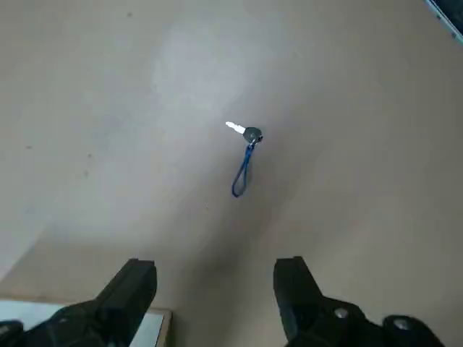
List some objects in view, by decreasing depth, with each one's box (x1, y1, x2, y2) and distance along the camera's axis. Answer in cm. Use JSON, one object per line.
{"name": "white board", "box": [0, 300, 163, 347], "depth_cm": 49.4}
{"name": "key with blue strap", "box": [226, 122, 263, 197], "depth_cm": 48.0}

